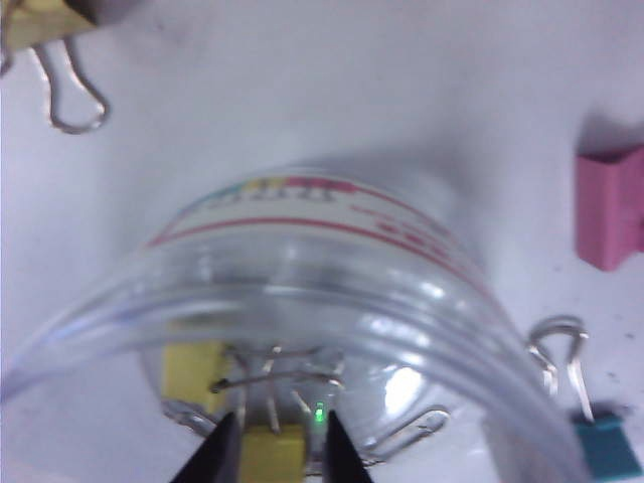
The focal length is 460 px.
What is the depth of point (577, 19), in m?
0.095
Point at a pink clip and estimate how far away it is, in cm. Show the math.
Pixel: (614, 205)
Opposite edges: (609, 150), (609, 271)
Span in the image = 271 − 150 = 121 px
Physical span ≈ 2.7 cm
Depth = focal length × physical span ÷ span in the image = 460 × 2.7 ÷ 121 = 10.3 cm
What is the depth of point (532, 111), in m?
0.102
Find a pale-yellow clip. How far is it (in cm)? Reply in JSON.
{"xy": [274, 449], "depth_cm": 13.2}
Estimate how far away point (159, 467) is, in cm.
14.8
